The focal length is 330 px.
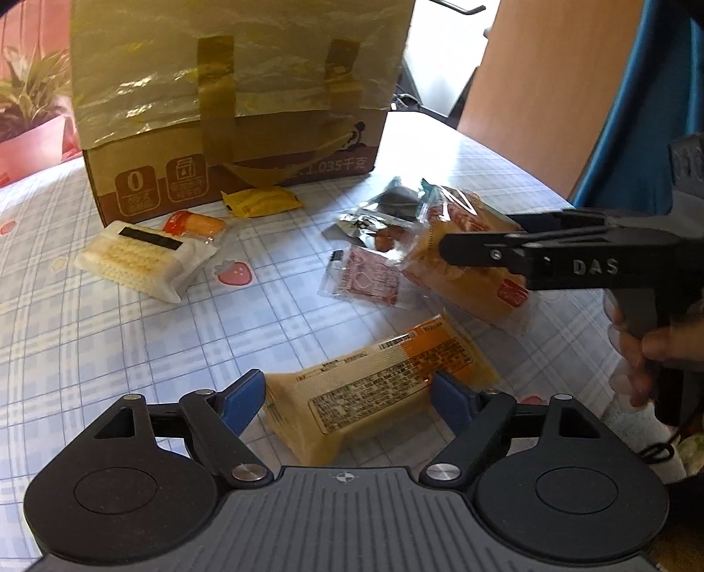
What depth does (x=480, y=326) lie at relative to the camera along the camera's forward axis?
0.231 m

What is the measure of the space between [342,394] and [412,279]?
9.5 centimetres

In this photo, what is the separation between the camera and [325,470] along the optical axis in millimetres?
60

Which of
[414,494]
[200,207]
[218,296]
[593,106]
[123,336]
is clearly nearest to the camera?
[414,494]

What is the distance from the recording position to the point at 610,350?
0.239 m

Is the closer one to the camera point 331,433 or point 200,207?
point 331,433

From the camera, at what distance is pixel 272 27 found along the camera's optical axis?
179mm

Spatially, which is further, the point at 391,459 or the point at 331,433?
the point at 391,459

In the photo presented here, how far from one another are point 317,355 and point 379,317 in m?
0.053

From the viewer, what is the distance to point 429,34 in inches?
48.67

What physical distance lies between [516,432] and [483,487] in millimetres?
40

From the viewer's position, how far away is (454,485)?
0.054 meters

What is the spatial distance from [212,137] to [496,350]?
0.276 m

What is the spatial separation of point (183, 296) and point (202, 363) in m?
0.057

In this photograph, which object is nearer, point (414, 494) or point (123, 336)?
point (414, 494)

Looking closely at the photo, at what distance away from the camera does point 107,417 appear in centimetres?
6.8

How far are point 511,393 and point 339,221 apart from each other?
19.7cm

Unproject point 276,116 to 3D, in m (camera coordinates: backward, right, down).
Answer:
(-0.241, -0.062, -0.151)

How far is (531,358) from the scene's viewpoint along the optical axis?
21.9 cm

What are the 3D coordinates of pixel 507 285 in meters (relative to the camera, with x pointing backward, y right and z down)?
(-0.177, 0.094, -0.006)

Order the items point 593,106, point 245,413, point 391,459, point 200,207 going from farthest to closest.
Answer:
1. point 593,106
2. point 200,207
3. point 391,459
4. point 245,413

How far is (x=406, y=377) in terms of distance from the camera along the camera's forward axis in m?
0.149

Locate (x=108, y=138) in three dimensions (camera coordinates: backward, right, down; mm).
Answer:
(-172, -180, -117)
